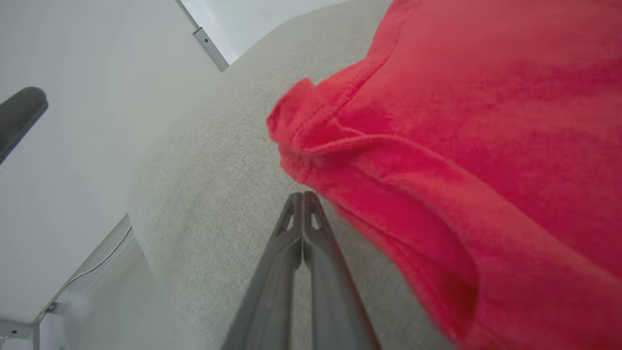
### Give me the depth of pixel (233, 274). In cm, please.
Around 16.0 centimeters

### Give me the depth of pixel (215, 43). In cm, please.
Around 97.4 centimeters

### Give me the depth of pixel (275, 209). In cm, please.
Around 15.4 centimeters

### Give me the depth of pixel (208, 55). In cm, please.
Around 95.0 centimeters

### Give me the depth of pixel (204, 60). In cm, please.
Around 93.1 centimeters

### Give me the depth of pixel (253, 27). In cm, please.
Around 78.8 centimeters

